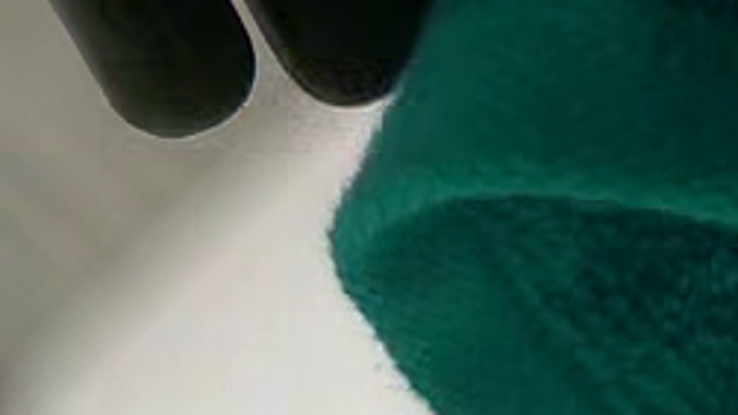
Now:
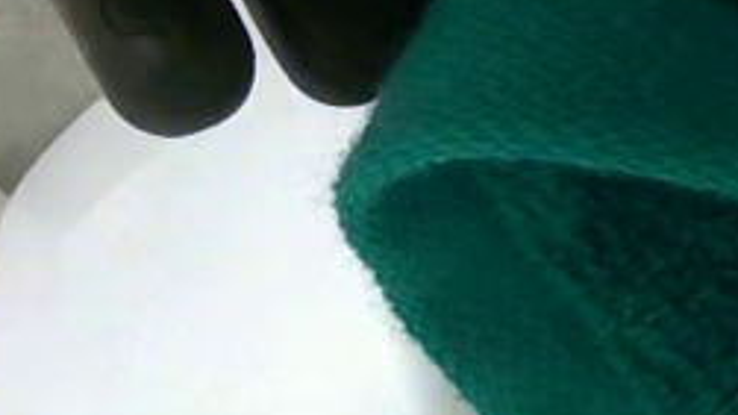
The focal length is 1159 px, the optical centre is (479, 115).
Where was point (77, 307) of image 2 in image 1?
out of view
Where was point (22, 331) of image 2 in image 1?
out of view
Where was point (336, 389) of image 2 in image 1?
out of view
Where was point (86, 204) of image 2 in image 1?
out of view
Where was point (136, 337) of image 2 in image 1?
out of view
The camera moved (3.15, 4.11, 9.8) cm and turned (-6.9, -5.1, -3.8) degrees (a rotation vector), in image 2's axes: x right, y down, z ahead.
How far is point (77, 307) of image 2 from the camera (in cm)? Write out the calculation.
In image 1: out of view, so can't triangulate
Depth by eye ≈ 40.1 cm
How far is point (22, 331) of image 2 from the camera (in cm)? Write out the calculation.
In image 1: out of view, so can't triangulate
Depth by eye ≈ 42.3 cm
